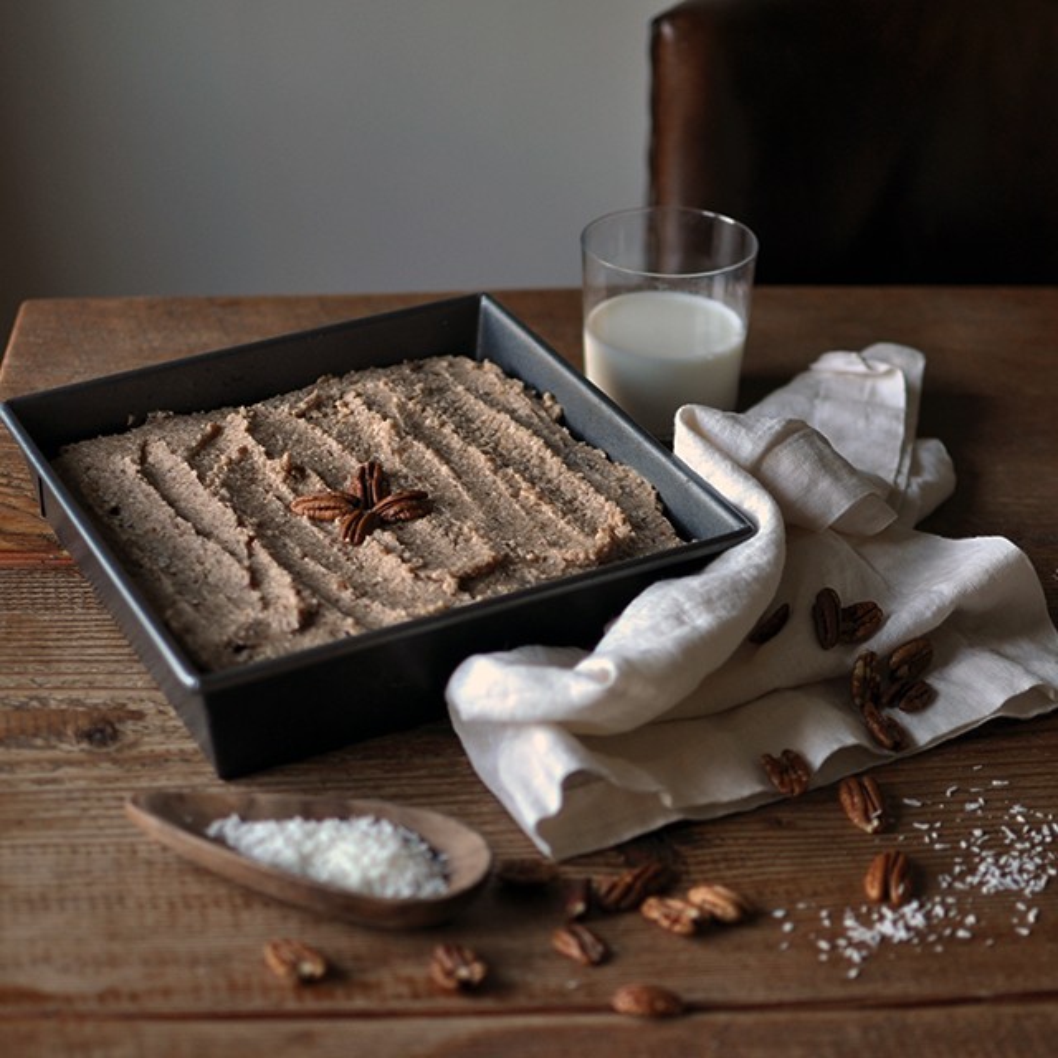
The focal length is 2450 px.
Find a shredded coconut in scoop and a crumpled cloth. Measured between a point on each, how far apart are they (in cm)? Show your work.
Shredded coconut in scoop: pixel (341, 853), depth ≈ 95.1 cm
Crumpled cloth: pixel (774, 691), depth ≈ 105.9 cm
Gap in the image plane ≈ 18.8 cm
Depth gap = 105.9 - 95.1 = 10.8 cm
Total distance = sqrt(gap in the image plane^2 + depth gap^2) = sqrt(18.8^2 + 10.8^2) = 21.7 cm
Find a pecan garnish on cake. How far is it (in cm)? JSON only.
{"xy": [364, 505], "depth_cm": 110.4}
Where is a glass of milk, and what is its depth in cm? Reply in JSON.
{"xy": [667, 309], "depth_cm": 128.2}
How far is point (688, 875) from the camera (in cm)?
97.3
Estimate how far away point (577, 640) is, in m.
1.057
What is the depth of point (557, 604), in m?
1.032
